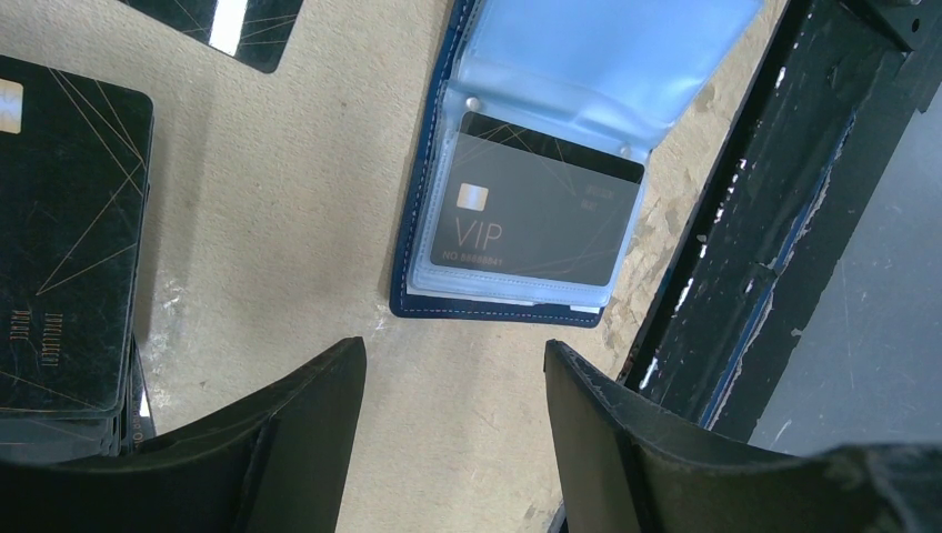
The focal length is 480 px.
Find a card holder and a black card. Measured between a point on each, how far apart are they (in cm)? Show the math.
Card holder: pixel (538, 74), depth ≈ 16.3 cm
Black card: pixel (541, 193), depth ≈ 18.0 cm
Difference across the image ≈ 3.8 cm
Depth difference = 18.0 - 16.3 = 1.7 cm
Distance = √(difference across the image² + depth difference²) = √(3.8² + 1.7²) = 4.2 cm
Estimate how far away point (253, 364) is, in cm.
16.6
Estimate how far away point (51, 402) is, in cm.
12.4
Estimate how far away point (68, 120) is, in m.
0.108
